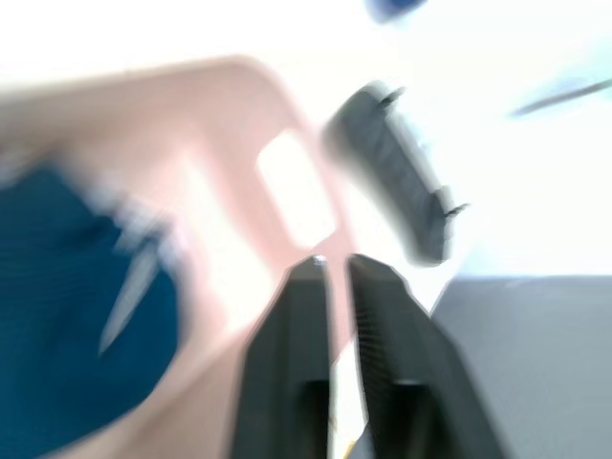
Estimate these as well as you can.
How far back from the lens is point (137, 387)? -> 6 inches
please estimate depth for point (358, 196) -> 16 inches
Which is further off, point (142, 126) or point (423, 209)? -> Point (423, 209)
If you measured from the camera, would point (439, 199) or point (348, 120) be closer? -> Point (348, 120)
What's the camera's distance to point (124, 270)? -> 6 inches
